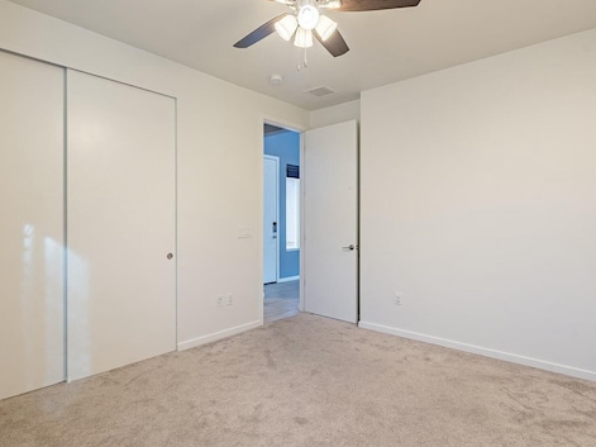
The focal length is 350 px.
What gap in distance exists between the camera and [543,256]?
2.91 m

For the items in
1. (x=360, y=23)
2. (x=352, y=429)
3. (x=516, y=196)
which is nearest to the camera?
(x=352, y=429)

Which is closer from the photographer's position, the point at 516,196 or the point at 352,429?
the point at 352,429

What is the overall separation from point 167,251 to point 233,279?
2.75 ft

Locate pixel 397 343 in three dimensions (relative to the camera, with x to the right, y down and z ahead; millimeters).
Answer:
(989, 1192, 3524)

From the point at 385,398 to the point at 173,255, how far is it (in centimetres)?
214

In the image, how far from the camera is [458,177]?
334 centimetres

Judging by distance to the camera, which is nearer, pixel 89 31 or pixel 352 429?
pixel 352 429

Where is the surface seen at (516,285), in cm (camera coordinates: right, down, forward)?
(186, 53, 304)

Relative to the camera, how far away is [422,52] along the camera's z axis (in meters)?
3.02

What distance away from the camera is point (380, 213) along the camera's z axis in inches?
153

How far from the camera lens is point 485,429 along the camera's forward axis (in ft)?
6.92

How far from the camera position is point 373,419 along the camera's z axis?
2.20m

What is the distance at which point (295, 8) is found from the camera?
6.17 feet

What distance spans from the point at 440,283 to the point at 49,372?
3.38 meters

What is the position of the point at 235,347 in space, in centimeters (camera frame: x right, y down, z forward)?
(-60, 119, 337)

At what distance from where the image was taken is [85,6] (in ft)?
7.67

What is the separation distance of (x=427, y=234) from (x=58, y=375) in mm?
3379

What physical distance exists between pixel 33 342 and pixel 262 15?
9.28ft

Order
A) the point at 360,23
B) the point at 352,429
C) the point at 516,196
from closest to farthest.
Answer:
the point at 352,429
the point at 360,23
the point at 516,196

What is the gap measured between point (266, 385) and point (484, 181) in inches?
101

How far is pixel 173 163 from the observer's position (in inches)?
127

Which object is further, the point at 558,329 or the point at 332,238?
the point at 332,238
